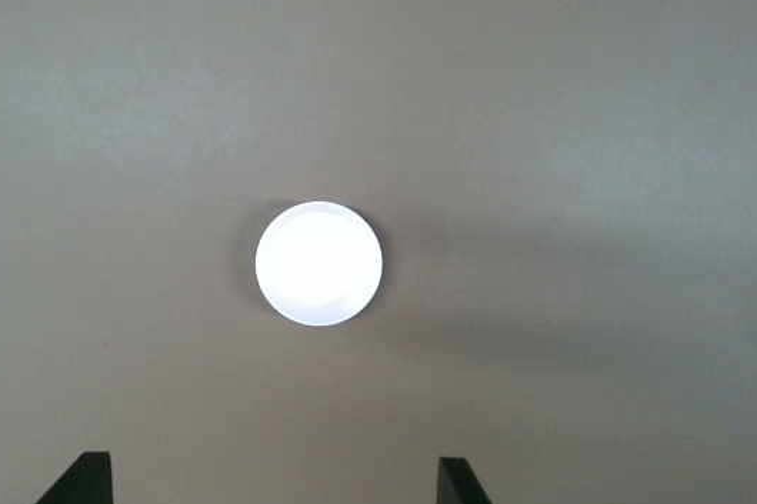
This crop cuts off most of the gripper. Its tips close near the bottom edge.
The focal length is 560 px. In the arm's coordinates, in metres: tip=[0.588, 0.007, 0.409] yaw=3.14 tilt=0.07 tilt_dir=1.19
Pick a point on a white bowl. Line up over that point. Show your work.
White bowl: at (319, 264)
Spot straight below the gripper: (310, 280)
Gap right in the image ≈ 0.009 m
Gap up in the image ≈ 0.016 m
Image right, in the arm's axes = (cos(yaw), sin(yaw)) = (cos(3.14), sin(3.14)) = (-1.000, 0.002)
Image up, in the arm's axes = (-sin(yaw), cos(yaw)) = (-0.002, -1.000)
Move = gap right · image right + gap up · image up = 0.009 · (-1.000, 0.002) + 0.016 · (-0.002, -1.000) = (-0.009, -0.016) m
Goal = tip + move = (0.588, 0.007) + (-0.009, -0.016) = (0.579, -0.009) m
Distance to move = √((-0.009)² + (-0.016)²) = 0.018 m
Lined up before the move (within 0.02 m)? 0.018 < 0.02, so yes
